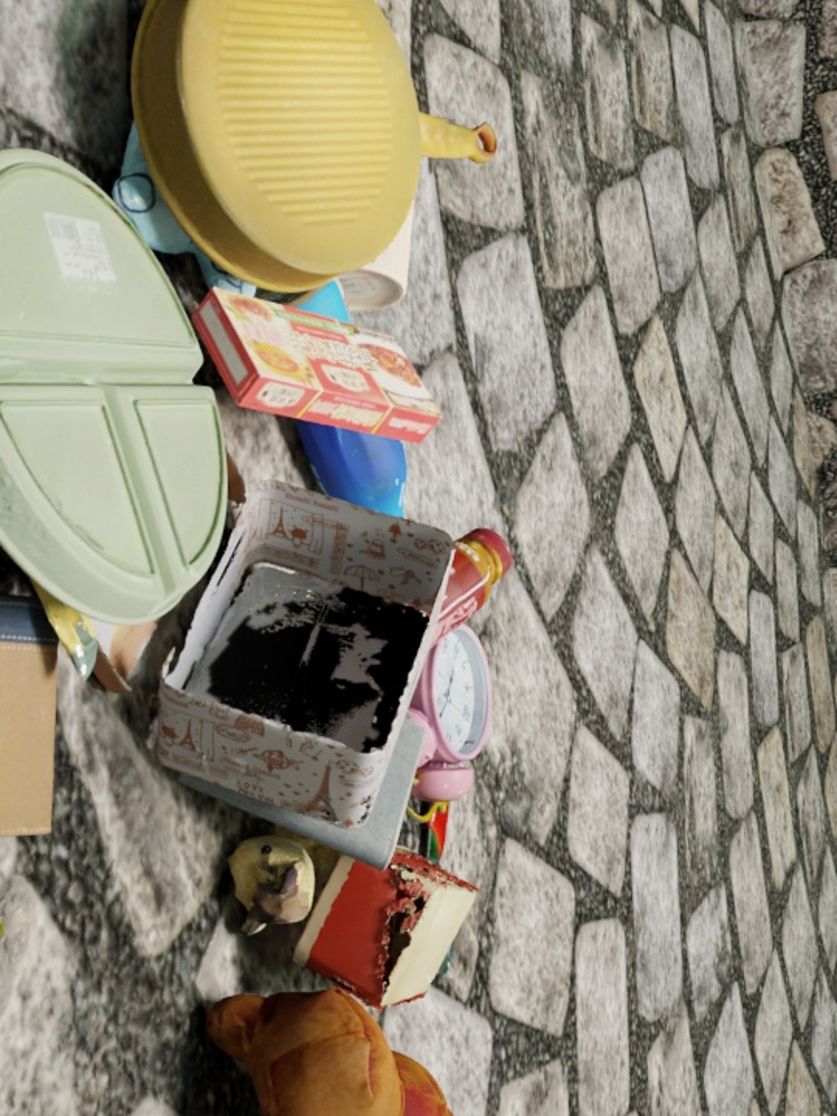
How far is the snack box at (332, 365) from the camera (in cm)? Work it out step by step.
Edge pixels: (201, 341), (438, 405)
Physical size ≈ 14.5 cm
Size in the image = √((438 - 201)² + (405 - 341)²) = 245 px
Focal length ≈ 1420 px
Distance = focal length · physical size / size in the image = 1420 · 14.5 / 245 = 84.0 cm
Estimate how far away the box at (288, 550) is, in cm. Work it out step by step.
Edge pixels: (347, 504), (257, 803)
Physical size ≈ 17.5 cm
Size in the image = √((347 - 257)² + (803 - 504)²) = 312 px
Distance = focal length · physical size / size in the image = 1420 · 17.5 / 312 = 79.6 cm
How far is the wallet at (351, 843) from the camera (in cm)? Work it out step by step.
Edge pixels: (181, 775), (391, 860)
Physical size ≈ 13.4 cm
Size in the image = √((391 - 181)² + (860 - 775)²) = 227 px
Distance = focal length · physical size / size in the image = 1420 · 13.4 / 227 = 83.8 cm
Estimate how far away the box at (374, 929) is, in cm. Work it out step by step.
Edge pixels: (420, 856), (351, 993)
Physical size ≈ 9.7 cm
Size in the image = √((420 - 351)² + (993 - 856)²) = 153 px
Distance = focal length · physical size / size in the image = 1420 · 9.7 / 153 = 90.0 cm
